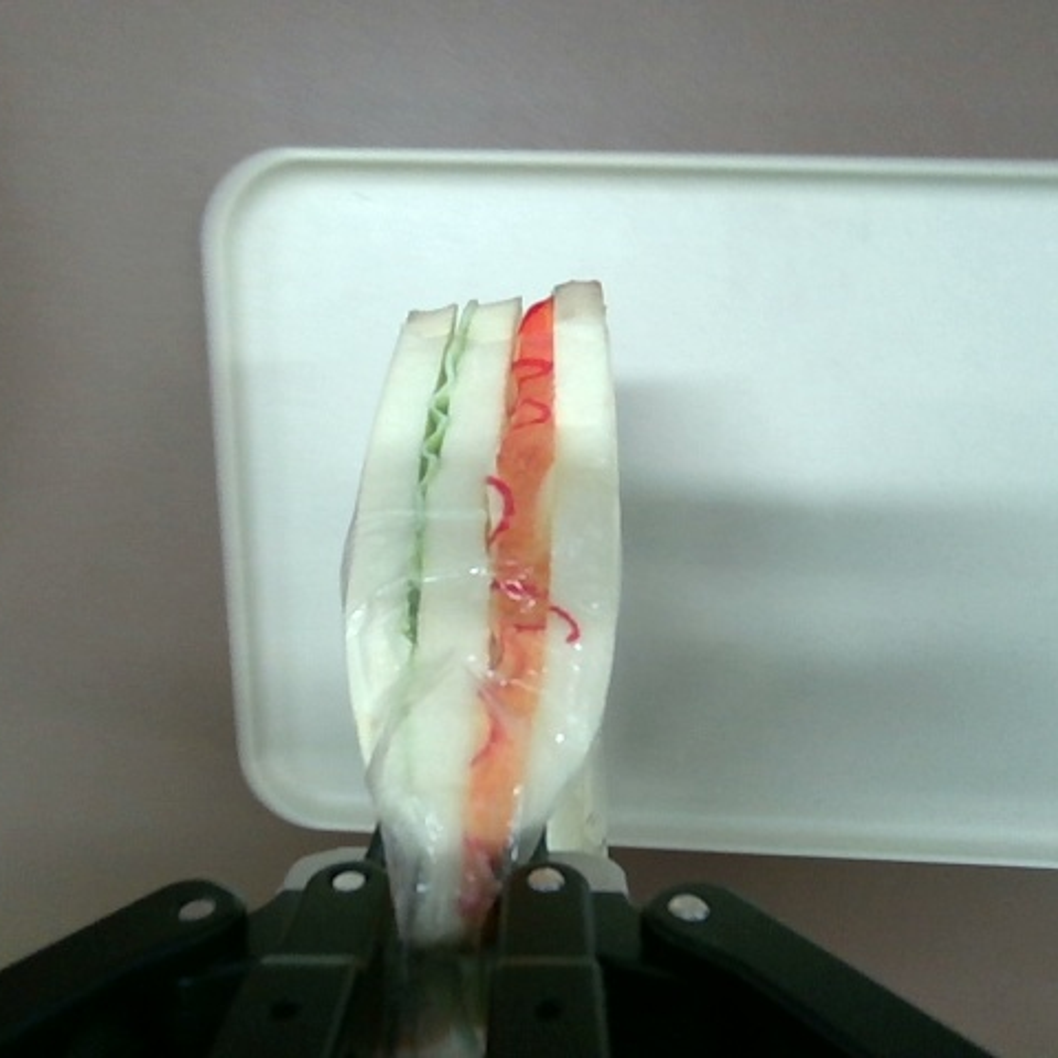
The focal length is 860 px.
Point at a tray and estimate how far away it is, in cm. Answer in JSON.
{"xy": [884, 510], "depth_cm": 32.2}
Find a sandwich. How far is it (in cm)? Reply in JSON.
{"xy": [483, 598], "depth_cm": 15.2}
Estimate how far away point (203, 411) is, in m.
0.329
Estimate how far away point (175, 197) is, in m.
0.309
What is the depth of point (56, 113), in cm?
30.4
